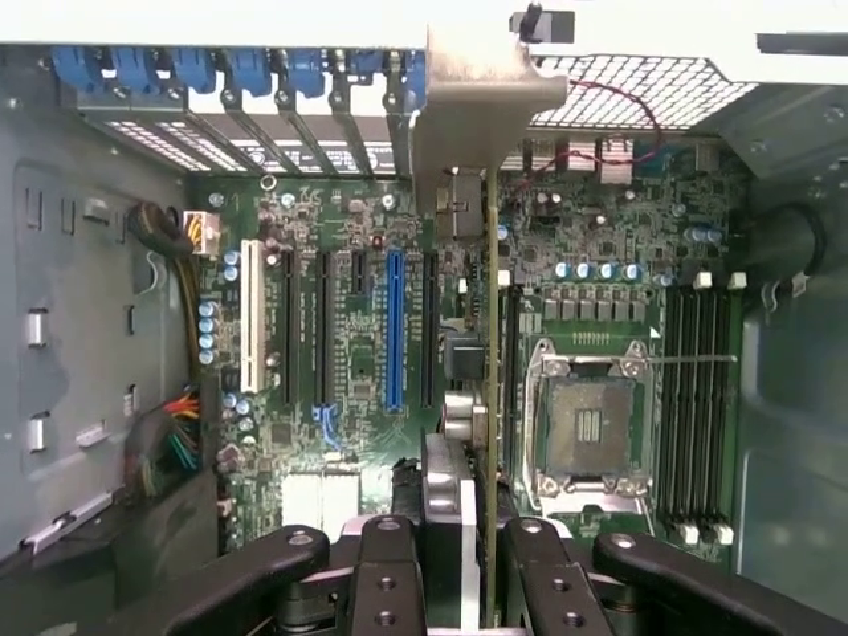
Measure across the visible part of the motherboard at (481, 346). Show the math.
Real size ≈ 31.4 cm
Endpoints: (202, 340), (737, 353)
Size in the image = sqrt((737 - 202)^2 + (353 - 340)^2) = 535 px
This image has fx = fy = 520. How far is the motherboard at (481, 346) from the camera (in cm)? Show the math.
Depth = focal length * real size / size in the image = 520 * 31.4 / 535 = 30.5 cm
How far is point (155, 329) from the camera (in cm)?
27.1
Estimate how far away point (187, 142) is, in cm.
23.7
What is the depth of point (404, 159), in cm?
26.5
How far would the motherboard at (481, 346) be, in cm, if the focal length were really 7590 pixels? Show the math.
Depth = focal length * real size / size in the image = 7590 * 31.4 / 535 = 445.5 cm
